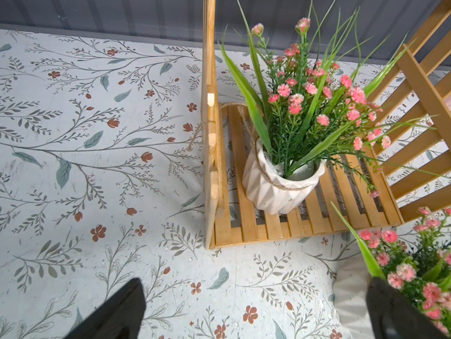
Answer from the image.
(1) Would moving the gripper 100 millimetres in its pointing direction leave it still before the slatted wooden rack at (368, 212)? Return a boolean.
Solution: true
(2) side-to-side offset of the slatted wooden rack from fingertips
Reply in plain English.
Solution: Something like 167 millimetres to the right.
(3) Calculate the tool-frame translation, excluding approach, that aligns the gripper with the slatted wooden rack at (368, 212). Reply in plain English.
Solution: Shift 167 millimetres to the right and 128 millimetres down.
